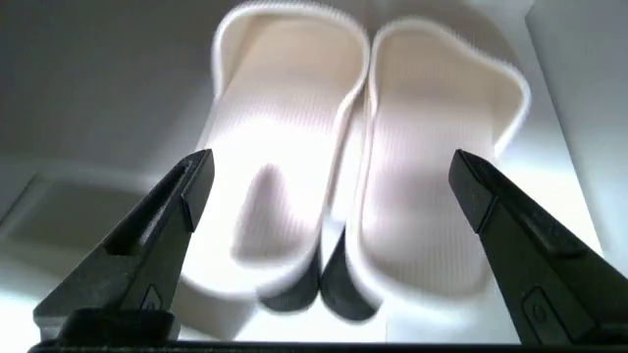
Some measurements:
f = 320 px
**Tell me how far into the scene the point at (216, 308) sits, measured from the camera. I need it in cm. Answer in a sentence.**
Relative to the camera, the point at (216, 308) sits at a depth of 35.8 cm.

**Which of these is closer to the viewer: the point at (619, 55) or the point at (315, 328)? Answer in a sentence.**
The point at (619, 55) and the point at (315, 328) differ in depth, and the closer of them is the point at (619, 55).

**How far is the point at (315, 328) located from the point at (216, 308)? I need it in cm. Answer in a sentence.**
The 3D distance between the point at (315, 328) and the point at (216, 308) comes to 11.3 cm.

